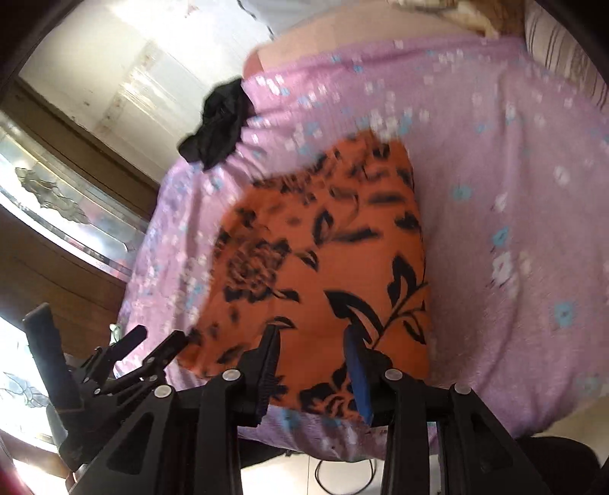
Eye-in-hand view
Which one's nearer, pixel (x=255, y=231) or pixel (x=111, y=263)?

Pixel (x=255, y=231).

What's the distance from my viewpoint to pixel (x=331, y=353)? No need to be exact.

14 centimetres.

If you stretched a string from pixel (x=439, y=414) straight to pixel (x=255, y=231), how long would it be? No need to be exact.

23 centimetres.

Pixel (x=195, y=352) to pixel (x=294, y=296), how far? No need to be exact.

12 centimetres.

